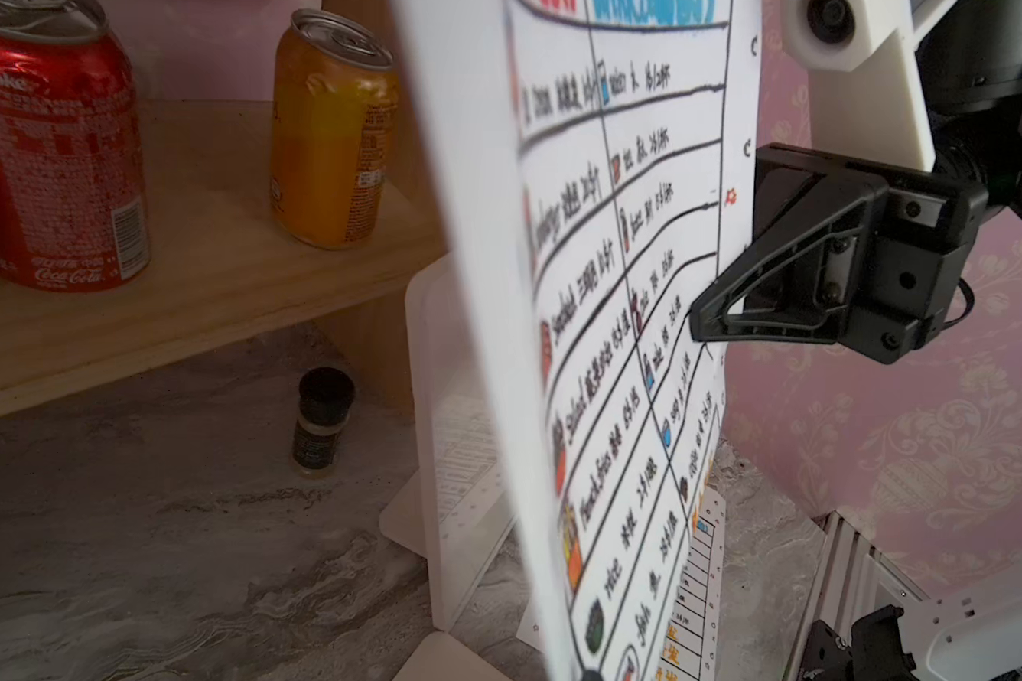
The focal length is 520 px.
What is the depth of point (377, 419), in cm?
54.2
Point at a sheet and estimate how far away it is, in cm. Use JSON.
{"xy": [584, 64], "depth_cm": 9.3}
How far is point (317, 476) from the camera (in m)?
0.48
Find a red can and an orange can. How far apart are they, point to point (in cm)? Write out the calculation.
Red can: at (12, 58), depth ~ 17.8 cm
Orange can: at (333, 64), depth ~ 27.1 cm
Difference across the image ~ 8.8 cm
Depth difference = 27.1 - 17.8 = 9.3 cm
Distance = sqrt(difference across the image**2 + depth difference**2) = sqrt(8.8**2 + 9.3**2) = 12.8 cm
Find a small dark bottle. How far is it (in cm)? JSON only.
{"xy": [329, 389], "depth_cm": 41.5}
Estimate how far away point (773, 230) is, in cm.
20.3
